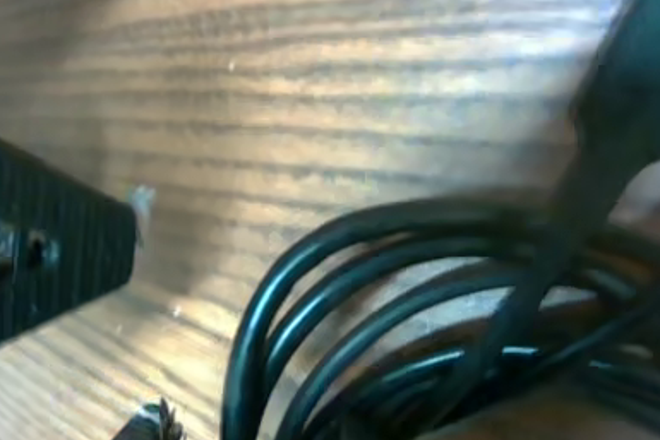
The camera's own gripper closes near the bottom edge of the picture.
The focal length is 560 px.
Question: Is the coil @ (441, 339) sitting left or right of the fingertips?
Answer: right

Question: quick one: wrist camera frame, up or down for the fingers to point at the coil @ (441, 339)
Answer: up

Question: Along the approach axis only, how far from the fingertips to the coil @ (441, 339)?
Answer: 1.4 centimetres

